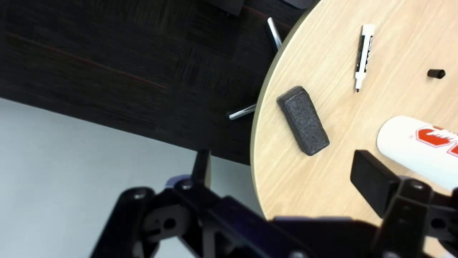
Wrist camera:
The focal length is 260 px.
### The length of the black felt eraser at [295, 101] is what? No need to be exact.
5 inches

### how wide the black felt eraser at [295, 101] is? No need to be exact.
2 inches

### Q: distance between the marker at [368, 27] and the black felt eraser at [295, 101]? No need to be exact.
7 inches

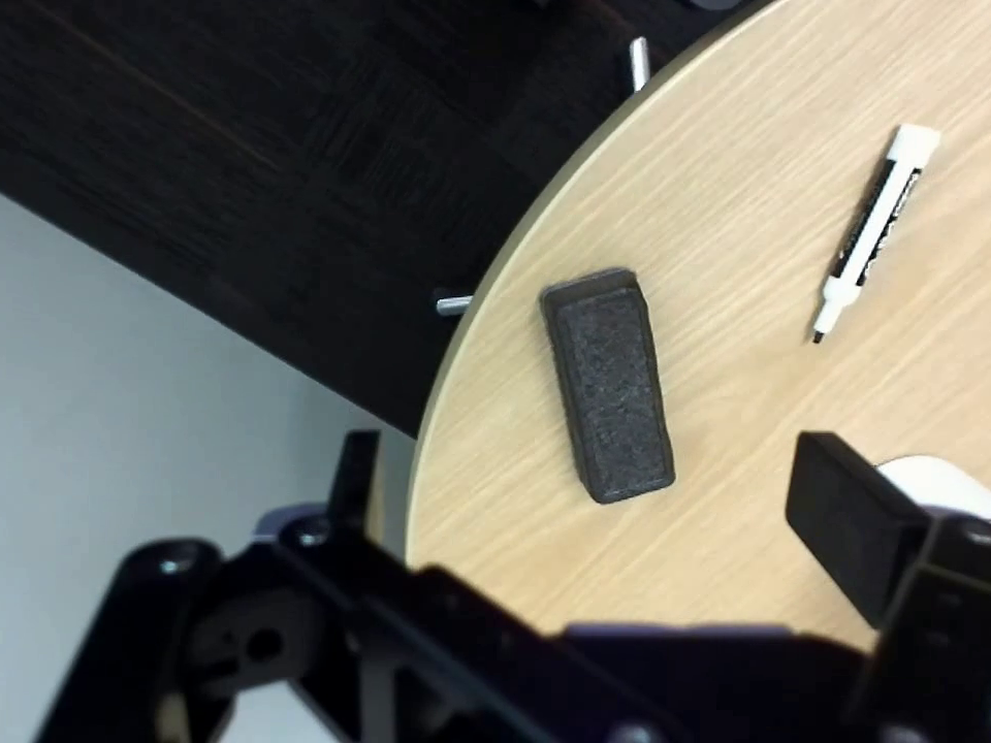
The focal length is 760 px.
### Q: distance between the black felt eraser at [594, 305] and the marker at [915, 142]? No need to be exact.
7 inches

